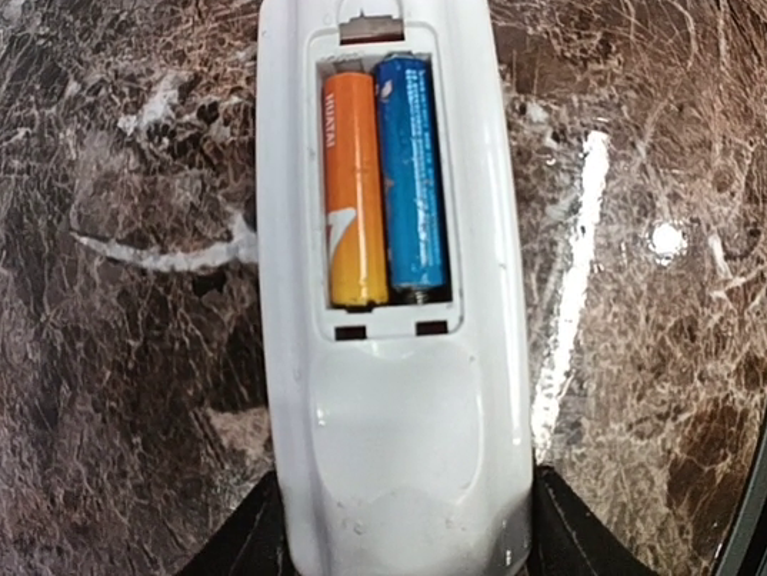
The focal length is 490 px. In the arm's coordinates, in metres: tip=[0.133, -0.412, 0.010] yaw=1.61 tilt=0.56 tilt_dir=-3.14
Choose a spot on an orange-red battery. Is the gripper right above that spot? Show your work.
Orange-red battery: pixel (359, 283)
Spot straight below the gripper: (410, 494)
Offset right in the image ≈ -0.008 m
Offset up in the image ≈ 0.043 m
Image right, in the arm's axes = (cos(yaw), sin(yaw)) = (cos(1.61), sin(1.61)) = (-0.039, 0.999)
Image up, in the arm's axes = (-sin(yaw), cos(yaw)) = (-0.999, -0.039)
Move = offset right · image right + offset up · image up = -0.008 · (-0.039, 0.999) + 0.043 · (-0.999, -0.039) = (-0.043, -0.010) m
Target = tip + move = (0.133, -0.412) + (-0.043, -0.010) = (0.090, -0.422) m
Length of the move = √((-0.043)² + (-0.010)²) = 0.044 m
Lined up (within 0.02 m)? 0.044 ≥ 0.02, so no
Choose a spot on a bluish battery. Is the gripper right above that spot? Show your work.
Bluish battery: pixel (409, 157)
Spot straight below the gripper: (410, 494)
Offset right in the image ≈ 0.001 m
Offset up in the image ≈ 0.066 m
Image right, in the arm's axes = (cos(yaw), sin(yaw)) = (cos(1.61), sin(1.61)) = (-0.039, 0.999)
Image up, in the arm's axes = (-sin(yaw), cos(yaw)) = (-0.999, -0.039)
Move = offset right · image right + offset up · image up = 0.001 · (-0.039, 0.999) + 0.066 · (-0.999, -0.039) = (-0.066, -0.002) m
Target = tip + move = (0.133, -0.412) + (-0.066, -0.002) = (0.067, -0.414) m
Length of the move = √((-0.066)² + (-0.002)²) = 0.066 m
Lined up (within 0.02 m)? 0.066 ≥ 0.02, so no
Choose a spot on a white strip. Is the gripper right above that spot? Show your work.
White strip: pixel (552, 376)
Spot straight below the gripper: (410, 494)
Offset right in the image ≈ 0.031 m
Offset up in the image ≈ 0.024 m
Image right, in the arm's axes = (cos(yaw), sin(yaw)) = (cos(1.61), sin(1.61)) = (-0.039, 0.999)
Image up, in the arm's axes = (-sin(yaw), cos(yaw)) = (-0.999, -0.039)
Move = offset right · image right + offset up · image up = 0.031 · (-0.039, 0.999) + 0.024 · (-0.999, -0.039) = (-0.025, 0.030) m
Target = tip + move = (0.133, -0.412) + (-0.025, 0.030) = (0.108, -0.382) m
Length of the move = √((-0.025)² + 0.030²) = 0.039 m
Lined up (within 0.02 m)? 0.039 ≥ 0.02, so no
